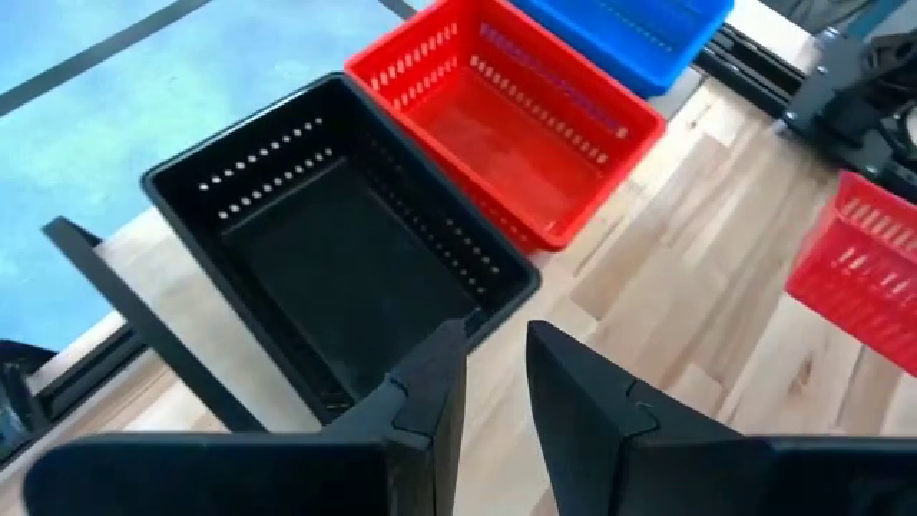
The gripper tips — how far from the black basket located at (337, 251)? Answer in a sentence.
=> The separation between the fingertips and the black basket located at (337, 251) measures 6.8 in.
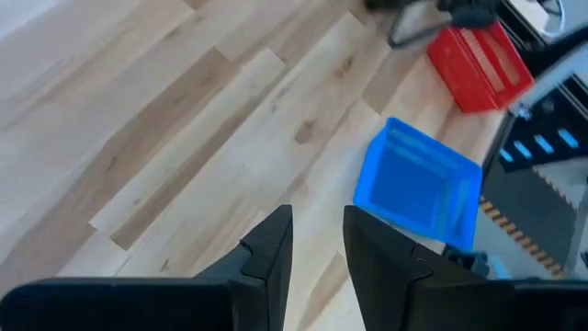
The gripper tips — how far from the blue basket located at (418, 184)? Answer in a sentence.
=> The separation between the fingertips and the blue basket located at (418, 184) measures 13.6 in.
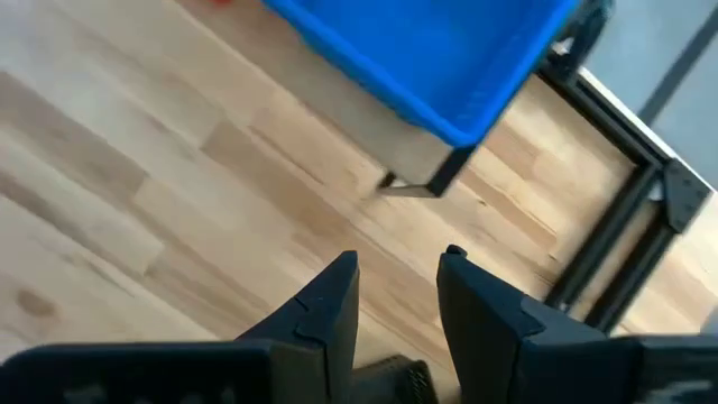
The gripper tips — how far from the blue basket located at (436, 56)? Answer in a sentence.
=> The separation between the fingertips and the blue basket located at (436, 56) measures 6.0 in.
